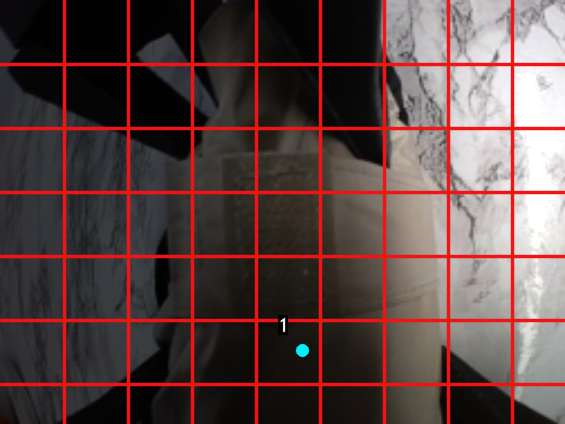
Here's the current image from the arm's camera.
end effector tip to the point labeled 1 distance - 4.8 cm
